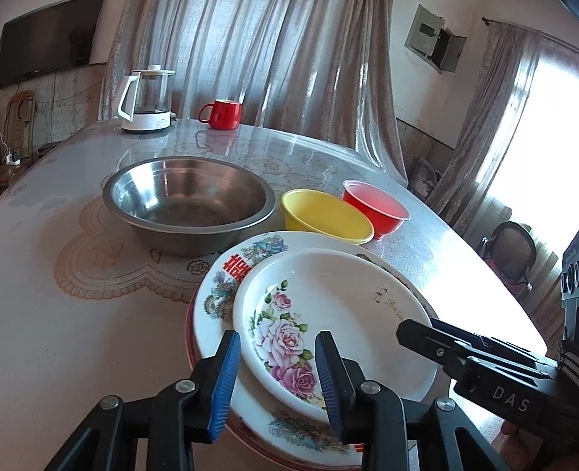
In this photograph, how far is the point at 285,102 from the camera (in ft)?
5.73

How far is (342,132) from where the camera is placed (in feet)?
5.84

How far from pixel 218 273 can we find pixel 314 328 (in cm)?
8.1

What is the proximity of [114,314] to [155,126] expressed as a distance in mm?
544

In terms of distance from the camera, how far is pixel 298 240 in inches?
9.14

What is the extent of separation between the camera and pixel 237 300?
156 millimetres

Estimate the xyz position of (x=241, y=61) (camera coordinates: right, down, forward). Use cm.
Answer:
(-31.0, -124.9, 149.4)

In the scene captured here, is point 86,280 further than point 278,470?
Yes

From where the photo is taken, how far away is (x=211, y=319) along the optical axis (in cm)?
14.0

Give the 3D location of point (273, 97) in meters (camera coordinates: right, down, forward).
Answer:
(-0.106, -1.029, 1.706)

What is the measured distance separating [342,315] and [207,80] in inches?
72.66

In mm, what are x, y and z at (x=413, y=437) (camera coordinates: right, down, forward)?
(41, 62, 56)

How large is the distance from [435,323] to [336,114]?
6.054 feet

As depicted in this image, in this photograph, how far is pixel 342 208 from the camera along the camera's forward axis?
34.4 centimetres

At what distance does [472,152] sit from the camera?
1.90 m

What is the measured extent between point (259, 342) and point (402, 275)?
0.484ft

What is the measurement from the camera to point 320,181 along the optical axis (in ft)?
1.72

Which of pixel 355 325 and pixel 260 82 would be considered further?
pixel 260 82

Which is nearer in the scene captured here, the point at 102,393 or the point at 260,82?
the point at 102,393

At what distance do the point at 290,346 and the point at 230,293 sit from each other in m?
0.05

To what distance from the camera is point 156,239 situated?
0.20 metres

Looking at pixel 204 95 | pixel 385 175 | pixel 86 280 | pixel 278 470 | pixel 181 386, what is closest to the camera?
pixel 181 386

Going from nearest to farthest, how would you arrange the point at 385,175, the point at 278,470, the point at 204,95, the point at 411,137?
the point at 278,470
the point at 385,175
the point at 204,95
the point at 411,137
